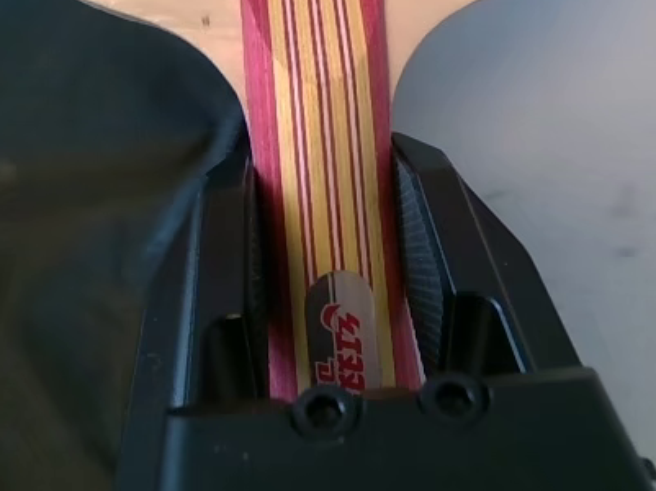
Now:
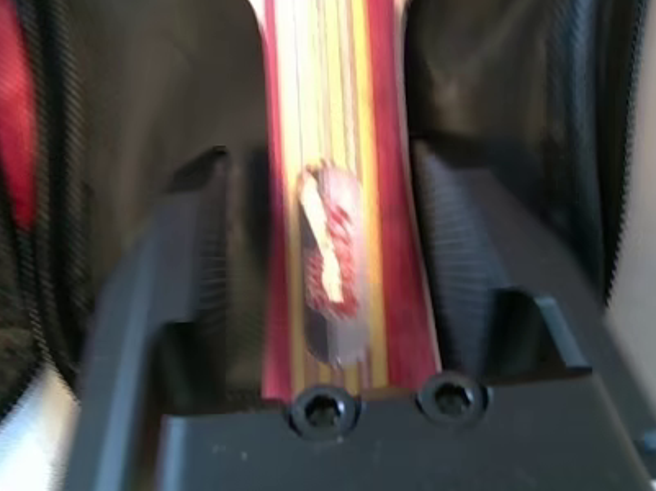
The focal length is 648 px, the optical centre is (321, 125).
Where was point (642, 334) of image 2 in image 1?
hidden
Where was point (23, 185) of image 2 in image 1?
out of view
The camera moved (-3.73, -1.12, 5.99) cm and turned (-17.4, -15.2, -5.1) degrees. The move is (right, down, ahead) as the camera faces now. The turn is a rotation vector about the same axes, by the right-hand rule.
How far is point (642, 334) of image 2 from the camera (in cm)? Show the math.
Match in image 1: hidden, so can't triangulate
Estimated depth ~ 12.2 cm
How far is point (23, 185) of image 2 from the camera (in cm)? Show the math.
Match in image 1: out of view, so can't triangulate
Estimated depth ~ 14.0 cm
